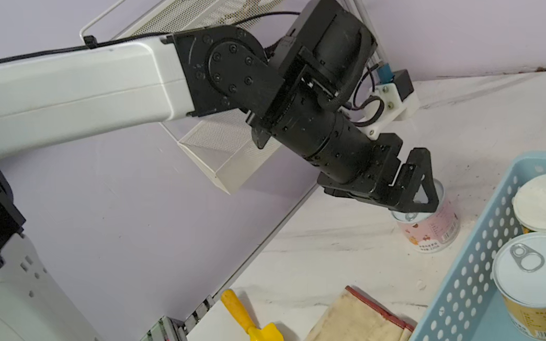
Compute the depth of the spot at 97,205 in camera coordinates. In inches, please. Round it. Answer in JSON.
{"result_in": 27}
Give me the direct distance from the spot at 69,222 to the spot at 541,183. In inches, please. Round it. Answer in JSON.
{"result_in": 28}
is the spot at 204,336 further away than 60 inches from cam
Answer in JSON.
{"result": false}
